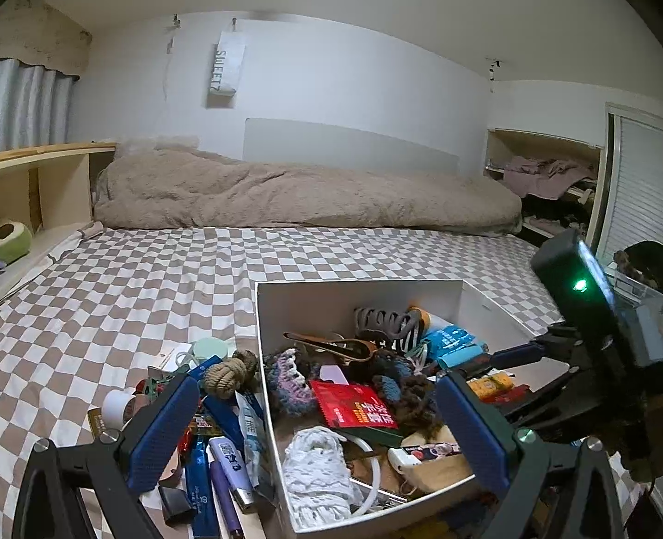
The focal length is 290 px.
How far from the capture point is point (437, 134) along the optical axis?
4.525 feet

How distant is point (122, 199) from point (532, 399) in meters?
1.068

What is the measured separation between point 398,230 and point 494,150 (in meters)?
1.067

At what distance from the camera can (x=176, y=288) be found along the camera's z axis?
49.8 centimetres

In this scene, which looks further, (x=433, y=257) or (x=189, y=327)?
(x=433, y=257)

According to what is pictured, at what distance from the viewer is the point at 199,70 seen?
917 mm

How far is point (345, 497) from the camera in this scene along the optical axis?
0.136m

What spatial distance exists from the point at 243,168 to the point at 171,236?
38.9cm

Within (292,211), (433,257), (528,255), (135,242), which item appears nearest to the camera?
(135,242)

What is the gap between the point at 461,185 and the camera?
128.7 centimetres

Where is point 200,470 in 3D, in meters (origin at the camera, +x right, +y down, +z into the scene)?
(-0.108, 0.165, 0.174)

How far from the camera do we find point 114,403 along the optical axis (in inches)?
7.45

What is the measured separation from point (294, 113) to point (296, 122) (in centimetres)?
4.8

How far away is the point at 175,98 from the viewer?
3.060 feet

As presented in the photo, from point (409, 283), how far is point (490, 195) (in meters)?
1.182

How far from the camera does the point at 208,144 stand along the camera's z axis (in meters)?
1.066

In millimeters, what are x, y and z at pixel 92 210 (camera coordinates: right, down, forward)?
(-828, -233, 719)

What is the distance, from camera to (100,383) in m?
0.243

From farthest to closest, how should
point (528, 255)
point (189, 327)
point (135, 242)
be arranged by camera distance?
point (528, 255) → point (135, 242) → point (189, 327)

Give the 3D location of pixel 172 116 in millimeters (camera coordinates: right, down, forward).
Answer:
(-669, -681, 960)

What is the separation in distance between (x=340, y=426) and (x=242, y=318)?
0.308m

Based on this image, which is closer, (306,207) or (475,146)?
(306,207)
